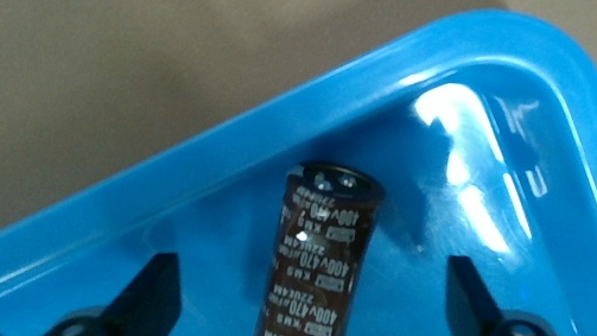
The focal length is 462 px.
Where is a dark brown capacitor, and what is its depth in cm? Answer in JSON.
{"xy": [313, 273], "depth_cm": 13.1}
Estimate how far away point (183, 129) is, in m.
0.149
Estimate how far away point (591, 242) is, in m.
0.140
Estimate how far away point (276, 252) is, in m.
0.134
